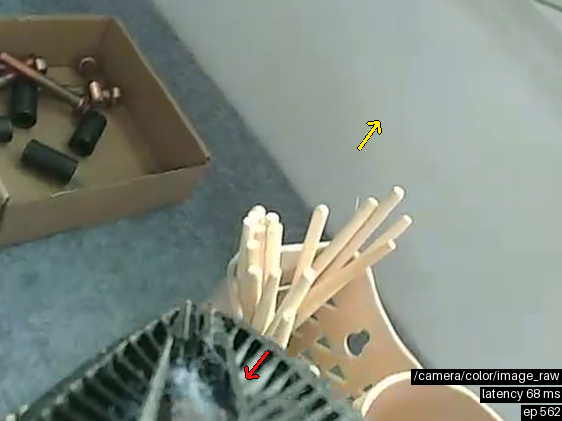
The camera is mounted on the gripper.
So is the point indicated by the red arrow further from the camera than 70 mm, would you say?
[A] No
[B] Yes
[B]

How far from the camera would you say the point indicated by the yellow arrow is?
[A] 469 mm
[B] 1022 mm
[A]

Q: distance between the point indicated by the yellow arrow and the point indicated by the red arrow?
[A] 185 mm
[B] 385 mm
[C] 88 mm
[B]

